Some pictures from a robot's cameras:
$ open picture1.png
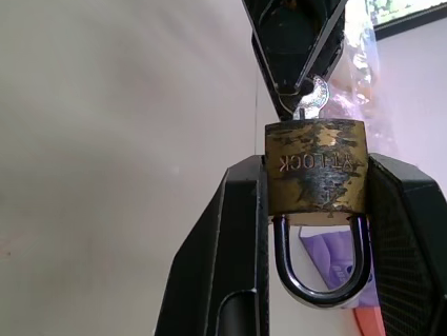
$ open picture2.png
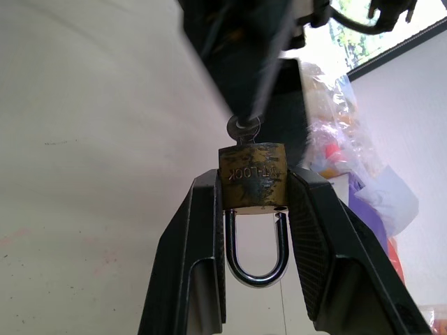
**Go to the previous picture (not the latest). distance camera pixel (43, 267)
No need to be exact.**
I'd estimate 167 millimeters.

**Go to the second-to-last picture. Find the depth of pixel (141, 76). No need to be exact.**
I'd say 250 millimeters.

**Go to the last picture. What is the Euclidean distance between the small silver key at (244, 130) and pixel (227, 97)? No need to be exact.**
14 millimeters or so.

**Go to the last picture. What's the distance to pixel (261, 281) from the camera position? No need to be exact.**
That's 86 millimeters.

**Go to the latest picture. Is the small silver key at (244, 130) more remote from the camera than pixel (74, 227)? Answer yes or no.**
No

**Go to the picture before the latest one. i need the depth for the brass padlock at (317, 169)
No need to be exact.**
I'd say 91 millimeters.

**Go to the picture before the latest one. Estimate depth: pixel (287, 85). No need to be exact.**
It's about 103 millimeters away.

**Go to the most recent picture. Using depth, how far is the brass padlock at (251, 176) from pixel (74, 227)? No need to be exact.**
~122 millimeters

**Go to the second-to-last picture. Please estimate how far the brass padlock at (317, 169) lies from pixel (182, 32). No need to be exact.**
~244 millimeters

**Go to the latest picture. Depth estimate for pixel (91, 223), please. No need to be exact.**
Maybe 167 millimeters.

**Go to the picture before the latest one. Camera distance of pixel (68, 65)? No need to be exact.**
Roughly 202 millimeters from the viewpoint.

